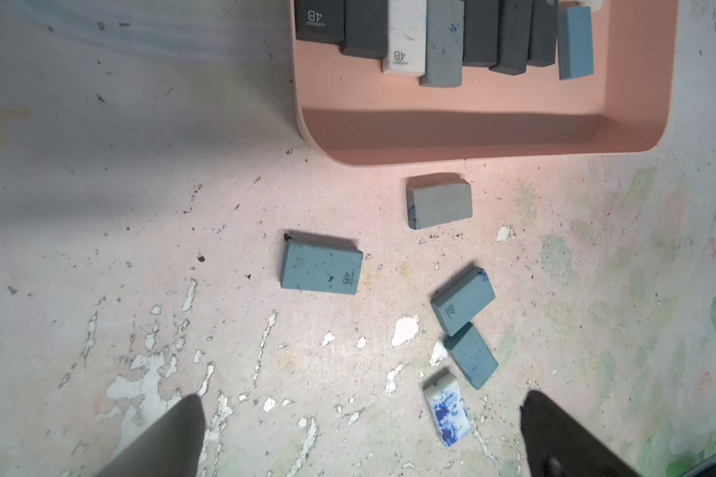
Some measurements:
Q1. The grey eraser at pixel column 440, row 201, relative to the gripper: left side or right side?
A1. right

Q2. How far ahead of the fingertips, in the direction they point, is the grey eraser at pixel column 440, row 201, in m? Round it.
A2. 0.13

